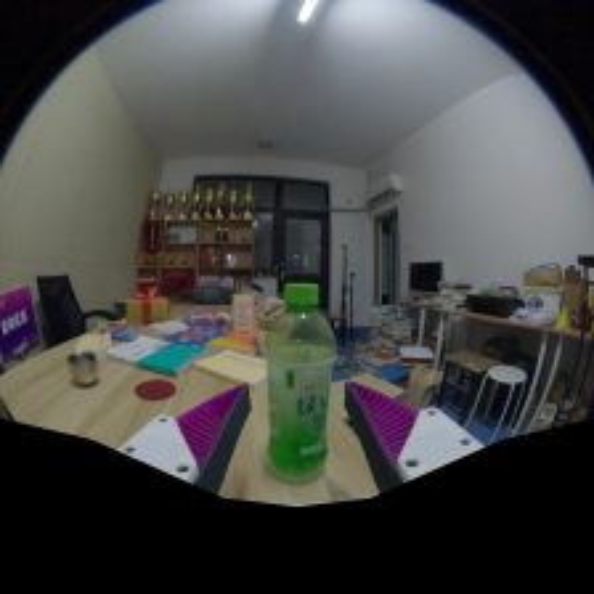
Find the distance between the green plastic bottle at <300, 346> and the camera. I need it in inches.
6.6 inches

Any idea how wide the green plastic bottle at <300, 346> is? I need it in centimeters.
4.9 centimeters

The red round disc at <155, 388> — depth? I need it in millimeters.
364 millimeters

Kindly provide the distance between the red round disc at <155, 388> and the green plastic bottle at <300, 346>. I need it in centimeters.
37.5 centimeters

